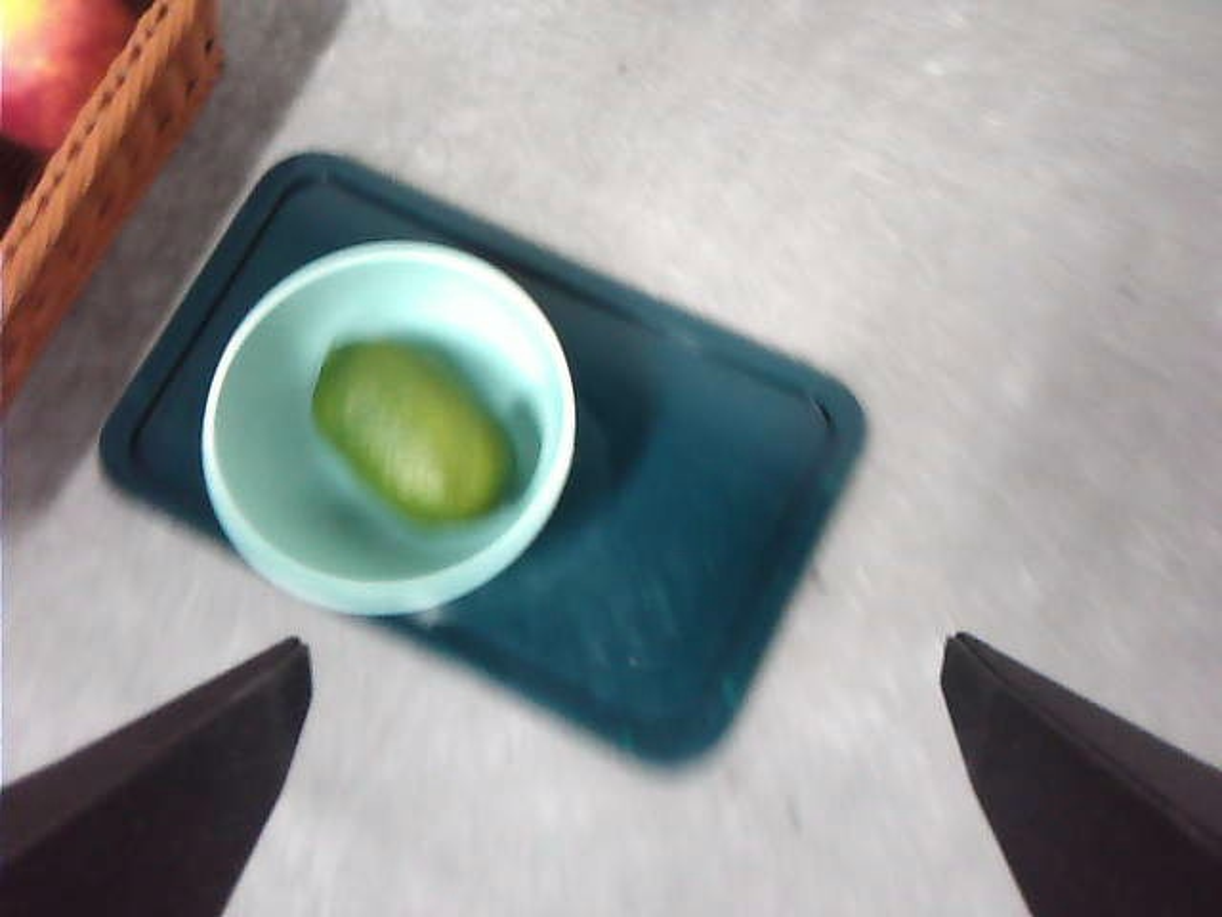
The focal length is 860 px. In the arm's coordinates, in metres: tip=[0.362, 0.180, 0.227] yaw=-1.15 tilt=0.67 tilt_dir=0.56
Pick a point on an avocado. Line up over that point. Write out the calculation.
Avocado: at (413, 428)
Spot straight below the gripper: (680, 692)
Offset right in the image ≈ -0.084 m
Offset up in the image ≈ 0.081 m
Image right, in the arm's axes = (cos(yaw), sin(yaw)) = (cos(-1.15), sin(-1.15)) = (0.408, -0.913)
Image up, in the arm's axes = (-sin(yaw), cos(yaw)) = (0.913, 0.408)
Move = offset right × image right + offset up × image up = -0.084 × (0.408, -0.913) + 0.081 × (0.913, 0.408) = (0.040, 0.110) m
Target = tip + move = (0.362, 0.180) + (0.040, 0.110) = (0.402, 0.290) m
Distance to move = √(0.040² + 0.110²) = 0.117 m
Already lined up (within 0.02 m)? 0.117 ≥ 0.02, so no
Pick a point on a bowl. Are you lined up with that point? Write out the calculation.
Bowl: at (268, 514)
Spot straight below the gripper: (680, 692)
Offset right in the image ≈ -0.133 m
Offset up in the image ≈ 0.054 m
Image right, in the arm's axes = (cos(yaw), sin(yaw)) = (cos(-1.15), sin(-1.15)) = (0.408, -0.913)
Image up, in the arm's axes = (-sin(yaw), cos(yaw)) = (0.913, 0.408)
Move = offset right × image right + offset up × image up = -0.133 × (0.408, -0.913) + 0.054 × (0.913, 0.408) = (-0.005, 0.143) m
Target = tip + move = (0.362, 0.180) + (-0.005, 0.143) = (0.357, 0.323) m
Distance to move = √((-0.005)² + 0.143²) = 0.143 m
Lined up (within 0.02 m)? 0.143 ≥ 0.02, so no
